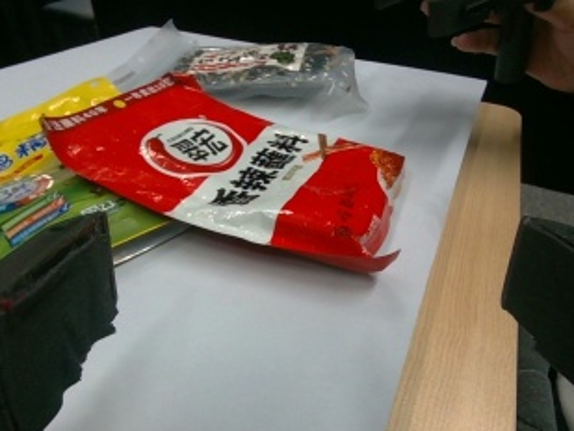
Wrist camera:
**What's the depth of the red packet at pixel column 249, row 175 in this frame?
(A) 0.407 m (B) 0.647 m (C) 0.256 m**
C

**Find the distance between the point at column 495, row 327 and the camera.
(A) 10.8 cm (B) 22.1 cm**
B

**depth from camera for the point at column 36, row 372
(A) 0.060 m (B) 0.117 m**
A

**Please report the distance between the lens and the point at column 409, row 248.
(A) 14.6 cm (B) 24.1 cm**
B

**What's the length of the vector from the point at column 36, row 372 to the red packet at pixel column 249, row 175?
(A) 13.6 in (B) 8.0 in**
B

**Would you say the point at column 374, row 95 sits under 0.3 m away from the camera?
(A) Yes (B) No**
B

